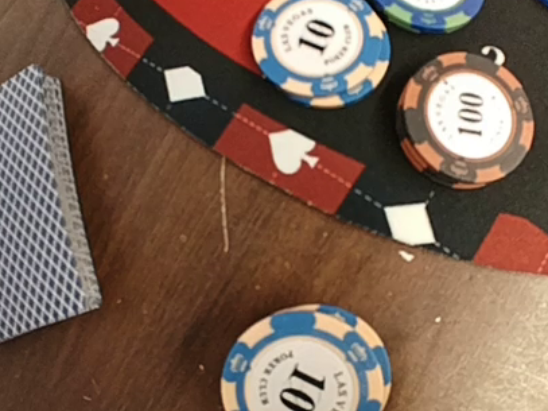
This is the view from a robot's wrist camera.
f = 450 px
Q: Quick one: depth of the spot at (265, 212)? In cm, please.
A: 13.7 cm.
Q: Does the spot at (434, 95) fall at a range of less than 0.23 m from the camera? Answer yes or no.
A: Yes.
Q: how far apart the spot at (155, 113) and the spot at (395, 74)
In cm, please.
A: 7.9 cm.
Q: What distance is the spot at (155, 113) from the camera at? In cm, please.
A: 14.6 cm.
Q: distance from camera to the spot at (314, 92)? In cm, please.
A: 13.0 cm.
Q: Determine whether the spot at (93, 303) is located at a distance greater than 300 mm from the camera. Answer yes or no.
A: No.
